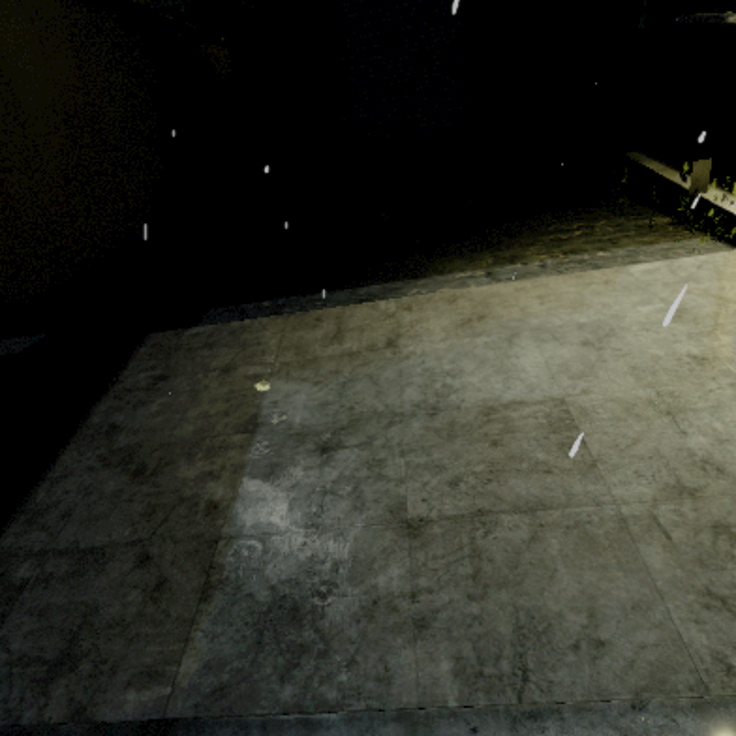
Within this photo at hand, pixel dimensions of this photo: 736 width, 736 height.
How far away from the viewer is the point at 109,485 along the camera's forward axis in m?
4.55

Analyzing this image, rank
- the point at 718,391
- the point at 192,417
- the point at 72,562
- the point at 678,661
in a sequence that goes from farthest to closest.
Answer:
1. the point at 192,417
2. the point at 718,391
3. the point at 72,562
4. the point at 678,661

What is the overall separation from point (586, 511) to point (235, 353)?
13.1 feet

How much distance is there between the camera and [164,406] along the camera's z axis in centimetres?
557

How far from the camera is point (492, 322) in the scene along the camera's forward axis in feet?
20.1

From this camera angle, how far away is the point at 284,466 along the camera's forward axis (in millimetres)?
4447

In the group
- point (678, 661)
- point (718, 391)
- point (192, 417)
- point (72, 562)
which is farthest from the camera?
point (192, 417)

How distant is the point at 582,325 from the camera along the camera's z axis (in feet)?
18.9

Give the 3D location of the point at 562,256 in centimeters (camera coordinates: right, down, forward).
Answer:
(283, -158, 929)

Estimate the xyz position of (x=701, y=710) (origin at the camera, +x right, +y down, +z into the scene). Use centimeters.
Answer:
(139, 145, 246)

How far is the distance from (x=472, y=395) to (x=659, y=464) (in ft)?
4.99

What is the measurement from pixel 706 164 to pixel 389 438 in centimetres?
740

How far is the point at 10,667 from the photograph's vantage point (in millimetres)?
3106

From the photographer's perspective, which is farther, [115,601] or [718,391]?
[718,391]

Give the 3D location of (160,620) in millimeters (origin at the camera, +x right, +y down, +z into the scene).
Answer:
(-1210, 1472, 3275)

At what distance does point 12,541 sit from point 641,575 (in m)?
4.13

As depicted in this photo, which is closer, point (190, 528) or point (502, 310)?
point (190, 528)

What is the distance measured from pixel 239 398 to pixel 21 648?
108 inches

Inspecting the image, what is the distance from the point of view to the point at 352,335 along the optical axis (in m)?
6.35

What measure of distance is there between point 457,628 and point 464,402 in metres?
2.18

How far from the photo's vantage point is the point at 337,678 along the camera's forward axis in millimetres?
2812

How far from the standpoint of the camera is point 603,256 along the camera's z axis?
29.5 feet

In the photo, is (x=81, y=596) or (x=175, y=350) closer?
(x=81, y=596)
